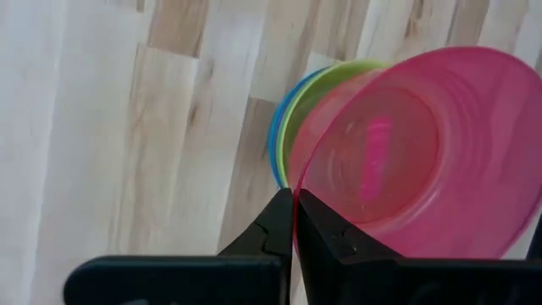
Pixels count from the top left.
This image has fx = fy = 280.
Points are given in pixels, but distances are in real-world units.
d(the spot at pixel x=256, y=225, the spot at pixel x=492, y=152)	137 mm
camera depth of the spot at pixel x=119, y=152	209 mm
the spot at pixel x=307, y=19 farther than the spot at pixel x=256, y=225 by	152 mm
